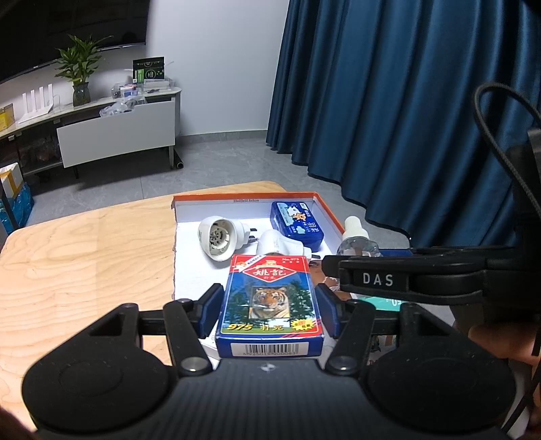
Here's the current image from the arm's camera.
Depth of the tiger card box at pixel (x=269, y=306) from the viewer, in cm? Maybe 14 centimetres.
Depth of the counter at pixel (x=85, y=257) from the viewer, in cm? Maybe 29 centimetres.
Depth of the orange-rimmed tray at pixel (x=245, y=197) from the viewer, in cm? Maybe 38 centimetres.
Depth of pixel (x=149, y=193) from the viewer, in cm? Maybe 114 centimetres.
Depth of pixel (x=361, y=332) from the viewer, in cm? Maybe 8 centimetres.
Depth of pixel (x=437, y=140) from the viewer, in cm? Maybe 81 centimetres.
